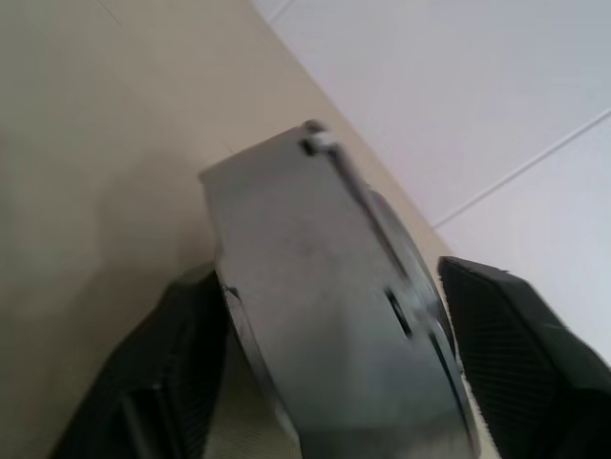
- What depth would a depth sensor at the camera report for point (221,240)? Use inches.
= 3.3
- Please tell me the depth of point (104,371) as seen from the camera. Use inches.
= 2.4
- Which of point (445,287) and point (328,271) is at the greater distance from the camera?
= point (445,287)
